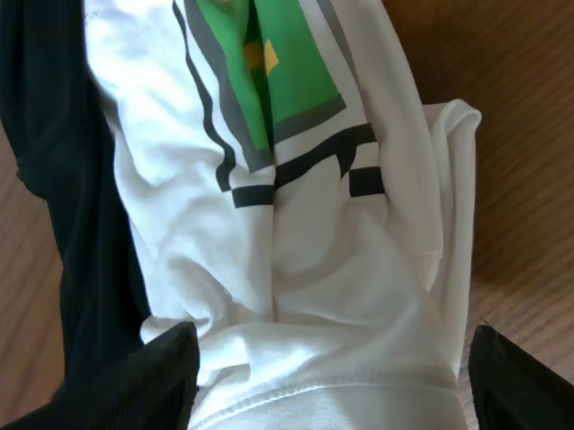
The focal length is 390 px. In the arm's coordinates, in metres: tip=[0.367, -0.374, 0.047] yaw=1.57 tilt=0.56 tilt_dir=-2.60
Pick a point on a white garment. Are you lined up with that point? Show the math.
White garment: pixel (316, 281)
Going straight down, the gripper lands at: (350, 339)
Error right in the image ≈ -0.013 m
Error up in the image ≈ 0.015 m
Image right, in the arm's axes = (cos(yaw), sin(yaw)) = (cos(1.57), sin(1.57)) = (0.001, 1.000)
Image up, in the arm's axes = (-sin(yaw), cos(yaw)) = (-1.000, 0.001)
Move = error right * image right + error up * image up = -0.013 * (0.001, 1.000) + 0.015 * (-1.000, 0.001) = (-0.015, -0.013) m
New position = tip + move = (0.367, -0.374) + (-0.015, -0.013) = (0.352, -0.387) m
Length of the move = sqrt((-0.015)^2 + (-0.013)^2) = 0.01985 m
Lined up (within 0.02 m)? 0.01985 < 0.02, so yes
